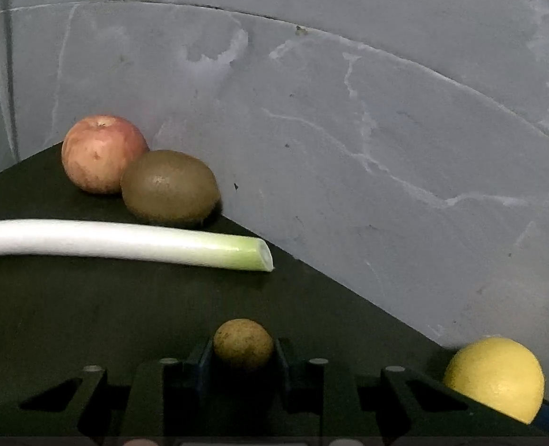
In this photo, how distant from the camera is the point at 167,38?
20.7cm

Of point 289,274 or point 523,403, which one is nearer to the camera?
point 523,403

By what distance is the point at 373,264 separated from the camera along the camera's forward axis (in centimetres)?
21.0

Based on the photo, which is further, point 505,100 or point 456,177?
point 456,177

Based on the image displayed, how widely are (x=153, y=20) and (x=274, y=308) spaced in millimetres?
209

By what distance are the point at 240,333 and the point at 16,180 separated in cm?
24.8

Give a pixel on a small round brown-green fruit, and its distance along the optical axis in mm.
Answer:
(242, 344), 143 mm

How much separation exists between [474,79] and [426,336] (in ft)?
0.523

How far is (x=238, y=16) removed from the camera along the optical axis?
176 millimetres

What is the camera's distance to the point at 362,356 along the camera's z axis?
18.8 centimetres

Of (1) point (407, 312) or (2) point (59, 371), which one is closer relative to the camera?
(2) point (59, 371)

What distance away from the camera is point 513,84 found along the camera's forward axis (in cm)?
12.2

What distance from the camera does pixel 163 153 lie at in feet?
0.712

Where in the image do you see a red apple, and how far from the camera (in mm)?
(103, 153), 221 mm

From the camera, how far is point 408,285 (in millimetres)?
203

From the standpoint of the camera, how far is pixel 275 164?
0.706 ft

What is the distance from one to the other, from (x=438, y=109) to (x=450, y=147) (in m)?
0.019

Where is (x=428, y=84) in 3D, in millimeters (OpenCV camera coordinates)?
(73, -66, 146)

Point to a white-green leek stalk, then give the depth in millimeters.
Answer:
[98, 245], 189 millimeters

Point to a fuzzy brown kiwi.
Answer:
[169, 186]

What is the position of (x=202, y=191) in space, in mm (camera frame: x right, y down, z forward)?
(-45, -20, 218)
